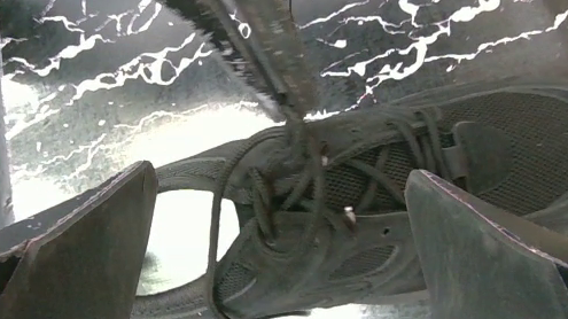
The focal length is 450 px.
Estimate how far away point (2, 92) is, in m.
0.348
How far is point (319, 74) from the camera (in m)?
0.287
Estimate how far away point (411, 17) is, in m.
0.279
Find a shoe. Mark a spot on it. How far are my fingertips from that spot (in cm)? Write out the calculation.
Where the fingertips would meet: pixel (275, 180), depth: about 14.9 cm
Shoe: pixel (541, 150), depth: about 18.5 cm
Forward = object depth - fingertip depth = 18.5 - 14.9 = 3.6 cm
Right of the fingertips: about 11.0 cm
Down from the fingertips: about -0.7 cm
Total distance = sqrt(forward^2 + right^2 + down^2) = sqrt(3.6^2 + 11.0^2 + (-0.7)^2) = 11.6 cm
